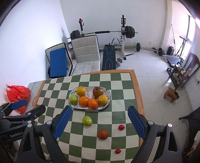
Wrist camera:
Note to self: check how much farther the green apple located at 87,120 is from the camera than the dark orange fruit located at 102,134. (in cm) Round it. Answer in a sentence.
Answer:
It's 5 cm deeper.
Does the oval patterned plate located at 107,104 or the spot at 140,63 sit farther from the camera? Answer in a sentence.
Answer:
It's the spot at 140,63.
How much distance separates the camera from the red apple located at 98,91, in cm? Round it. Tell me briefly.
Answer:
Maybe 45 cm.
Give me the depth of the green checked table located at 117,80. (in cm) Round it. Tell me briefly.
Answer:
Maybe 56 cm.
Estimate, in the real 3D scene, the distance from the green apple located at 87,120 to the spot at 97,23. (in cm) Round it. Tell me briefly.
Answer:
Close to 215 cm.
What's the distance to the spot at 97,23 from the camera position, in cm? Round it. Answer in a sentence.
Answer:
I'd estimate 154 cm.
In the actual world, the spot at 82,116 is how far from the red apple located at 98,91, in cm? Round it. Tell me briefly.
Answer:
18 cm or so.
